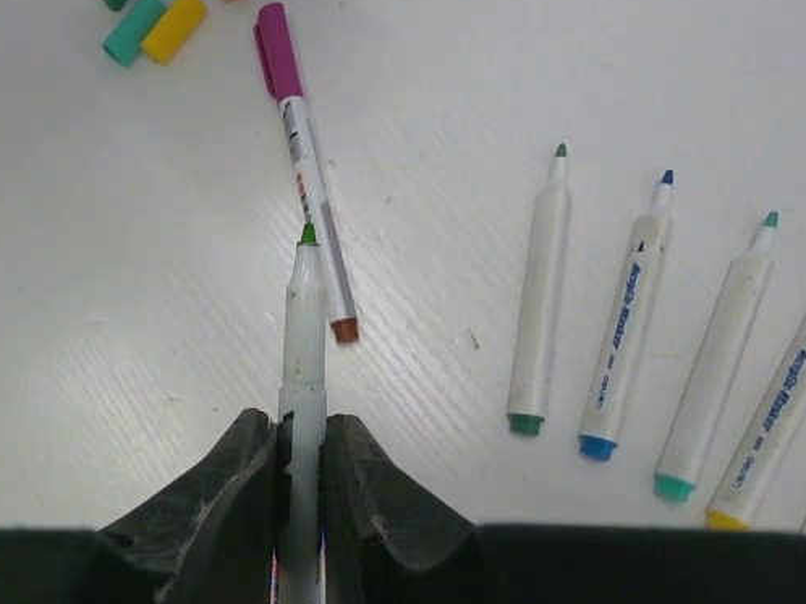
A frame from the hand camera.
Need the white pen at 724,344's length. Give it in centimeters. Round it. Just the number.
11
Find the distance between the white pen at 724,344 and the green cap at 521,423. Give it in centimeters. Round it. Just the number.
8
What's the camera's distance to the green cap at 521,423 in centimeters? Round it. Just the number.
23
